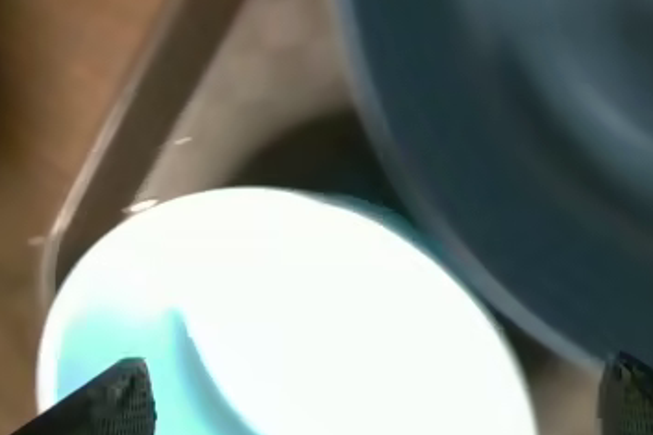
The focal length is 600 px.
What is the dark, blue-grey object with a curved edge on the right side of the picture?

A round dish, perhaps a plate or bowl

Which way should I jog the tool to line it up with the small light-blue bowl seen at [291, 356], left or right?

left

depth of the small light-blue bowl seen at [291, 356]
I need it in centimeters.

18.4 cm

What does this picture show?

A blurry close-up shows a brightly lit white and light-blue bowl-like object beside a large dark blue-grey round dish, with dark gripper tips at the bottom corners.

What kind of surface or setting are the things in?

They appear to be in a greyish-brown sink or tray with a raised edge, next to a brown surface.

